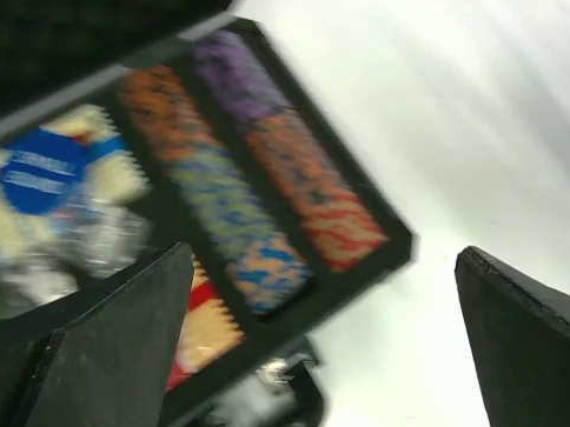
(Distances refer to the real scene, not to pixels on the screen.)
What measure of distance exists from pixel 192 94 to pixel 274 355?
6.75 inches

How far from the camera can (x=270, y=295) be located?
267mm

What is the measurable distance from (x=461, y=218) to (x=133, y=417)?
0.290 m

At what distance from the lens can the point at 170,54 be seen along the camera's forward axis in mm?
310

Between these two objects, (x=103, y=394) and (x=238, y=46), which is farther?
(x=238, y=46)

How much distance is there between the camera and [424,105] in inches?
14.49

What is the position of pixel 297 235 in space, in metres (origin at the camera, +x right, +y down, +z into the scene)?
(0.008, 0.013, 0.281)

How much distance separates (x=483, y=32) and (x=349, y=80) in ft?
0.441

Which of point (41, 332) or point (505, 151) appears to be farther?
point (505, 151)

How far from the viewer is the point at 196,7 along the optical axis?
312 millimetres

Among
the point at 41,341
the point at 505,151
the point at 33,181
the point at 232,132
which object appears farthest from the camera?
the point at 505,151

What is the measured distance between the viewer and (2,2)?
0.831 ft

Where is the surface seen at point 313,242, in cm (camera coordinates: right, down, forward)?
(1.8, 1.8, 28.0)

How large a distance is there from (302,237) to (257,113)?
0.081 m

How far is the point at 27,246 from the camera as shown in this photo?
0.264 metres

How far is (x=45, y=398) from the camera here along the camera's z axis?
0.077 meters

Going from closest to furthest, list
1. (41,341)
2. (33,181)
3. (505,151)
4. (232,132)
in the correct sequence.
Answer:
(41,341) < (33,181) < (232,132) < (505,151)

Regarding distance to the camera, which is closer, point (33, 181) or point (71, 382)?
point (71, 382)

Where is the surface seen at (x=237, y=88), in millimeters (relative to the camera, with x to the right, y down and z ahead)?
(-30, -79, 291)

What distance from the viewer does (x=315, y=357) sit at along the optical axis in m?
0.269

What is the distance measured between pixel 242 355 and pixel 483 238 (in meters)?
0.200

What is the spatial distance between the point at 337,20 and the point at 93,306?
355 millimetres

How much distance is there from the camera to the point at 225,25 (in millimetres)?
316
